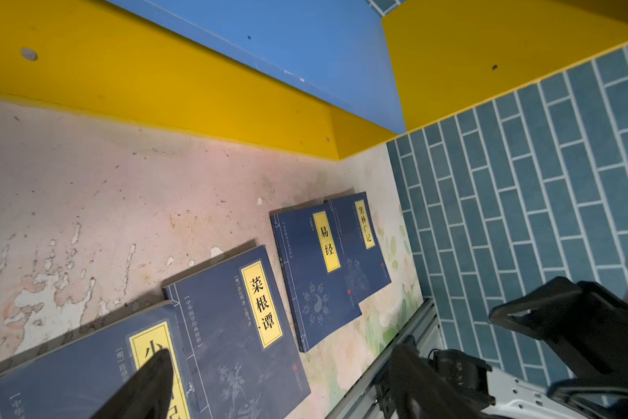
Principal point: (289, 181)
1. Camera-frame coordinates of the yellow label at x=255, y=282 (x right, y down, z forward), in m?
(-0.031, 0.088, 0.321)
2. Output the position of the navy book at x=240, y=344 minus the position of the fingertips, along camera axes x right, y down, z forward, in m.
(-0.044, 0.092, 0.197)
